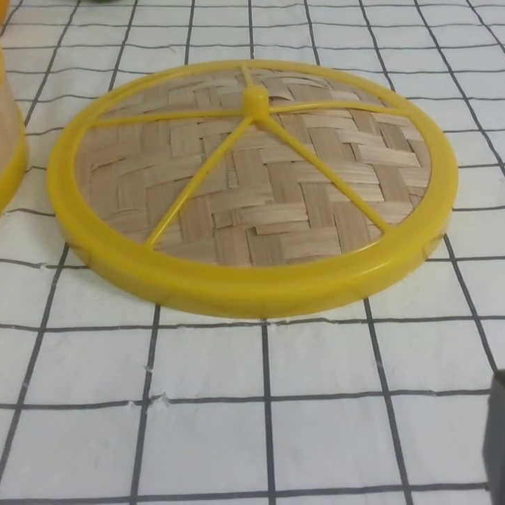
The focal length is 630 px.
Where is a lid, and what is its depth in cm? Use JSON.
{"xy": [252, 182], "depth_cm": 31.3}
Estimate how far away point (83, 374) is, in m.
0.265
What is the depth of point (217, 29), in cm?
51.9
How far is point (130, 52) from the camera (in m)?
0.483
